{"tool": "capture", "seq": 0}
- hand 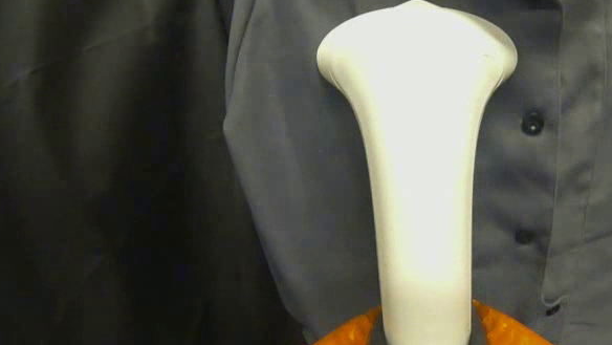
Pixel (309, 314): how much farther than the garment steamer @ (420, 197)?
20.3 centimeters
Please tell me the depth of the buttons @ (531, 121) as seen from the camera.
19.4 centimeters
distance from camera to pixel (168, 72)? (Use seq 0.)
84.9 centimeters
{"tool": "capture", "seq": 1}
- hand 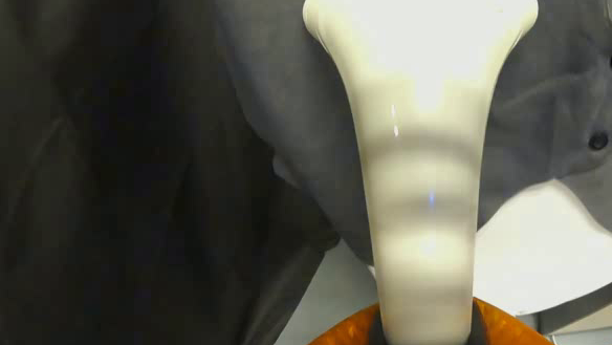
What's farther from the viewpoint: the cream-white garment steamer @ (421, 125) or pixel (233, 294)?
pixel (233, 294)
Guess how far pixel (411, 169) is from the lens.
10.7 centimeters
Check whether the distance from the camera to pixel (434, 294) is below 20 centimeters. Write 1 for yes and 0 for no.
1
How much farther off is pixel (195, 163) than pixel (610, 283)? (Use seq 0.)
75.2 centimeters
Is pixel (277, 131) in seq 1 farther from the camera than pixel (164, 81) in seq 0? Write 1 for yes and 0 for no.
0
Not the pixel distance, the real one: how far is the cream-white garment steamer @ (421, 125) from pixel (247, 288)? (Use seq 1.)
123.7 centimeters
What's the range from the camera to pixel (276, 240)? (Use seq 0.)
28.3 centimeters
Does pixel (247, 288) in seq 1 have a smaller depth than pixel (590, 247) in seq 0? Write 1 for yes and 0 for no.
0
